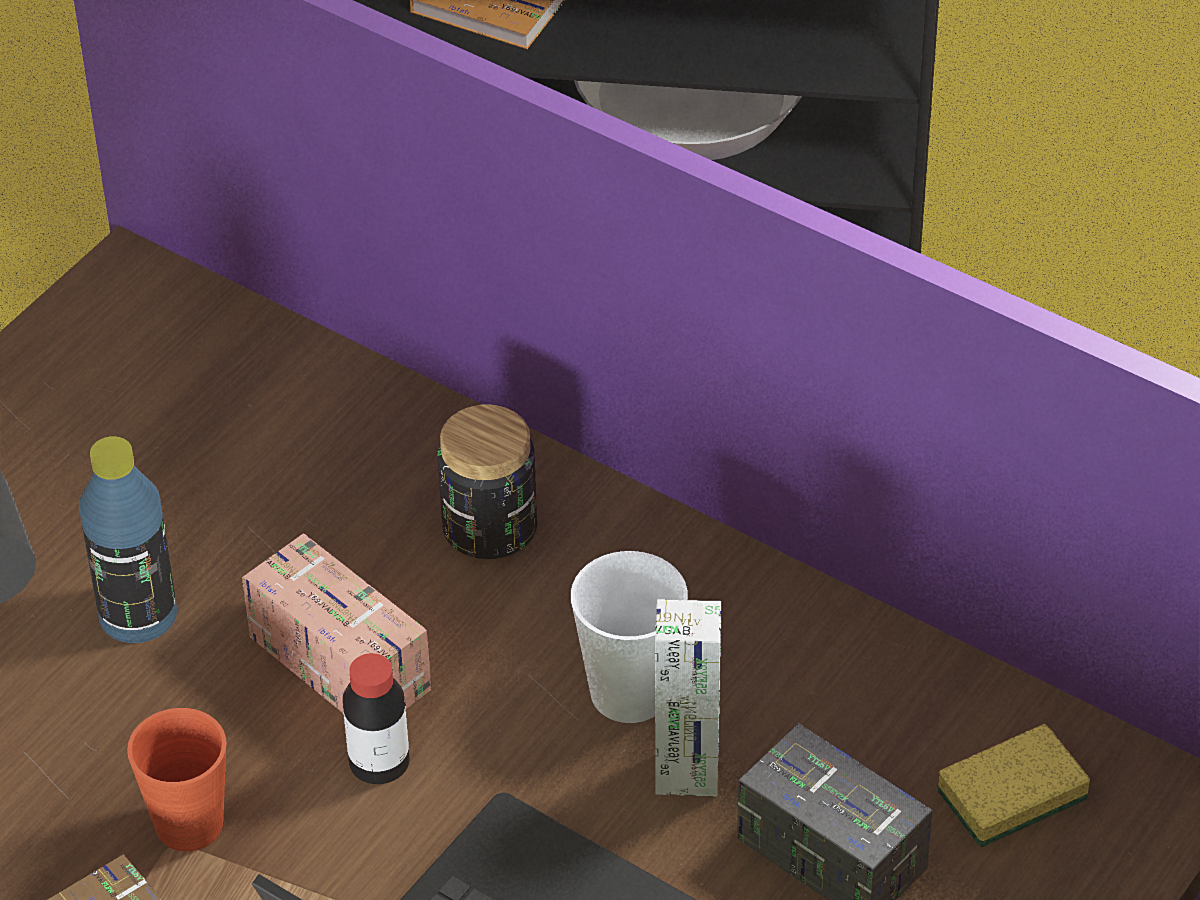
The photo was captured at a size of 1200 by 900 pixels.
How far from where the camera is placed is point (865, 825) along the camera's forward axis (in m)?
2.44

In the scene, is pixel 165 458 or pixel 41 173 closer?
pixel 165 458

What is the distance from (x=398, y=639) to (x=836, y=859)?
35.8cm

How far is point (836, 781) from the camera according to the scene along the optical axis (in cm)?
246.4

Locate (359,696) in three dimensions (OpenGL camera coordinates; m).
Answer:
(-0.168, -0.173, -2.497)

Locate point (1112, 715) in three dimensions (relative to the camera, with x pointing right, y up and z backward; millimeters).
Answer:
(372, -193, -2588)

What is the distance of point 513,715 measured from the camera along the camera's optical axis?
2595 mm

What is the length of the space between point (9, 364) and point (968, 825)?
86.9cm

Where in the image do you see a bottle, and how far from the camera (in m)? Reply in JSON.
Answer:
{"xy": [375, 721], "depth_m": 2.502}

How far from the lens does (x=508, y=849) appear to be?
98.33 inches

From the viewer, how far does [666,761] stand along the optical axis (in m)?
2.52

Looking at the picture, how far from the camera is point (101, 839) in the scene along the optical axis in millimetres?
2524

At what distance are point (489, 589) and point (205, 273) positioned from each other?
0.42 metres

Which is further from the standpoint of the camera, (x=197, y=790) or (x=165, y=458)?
(x=165, y=458)

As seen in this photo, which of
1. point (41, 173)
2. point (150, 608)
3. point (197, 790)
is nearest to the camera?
point (197, 790)

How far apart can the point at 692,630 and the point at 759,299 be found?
255mm

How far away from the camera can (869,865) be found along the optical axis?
2.42 meters

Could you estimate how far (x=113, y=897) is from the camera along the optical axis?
240.7 cm
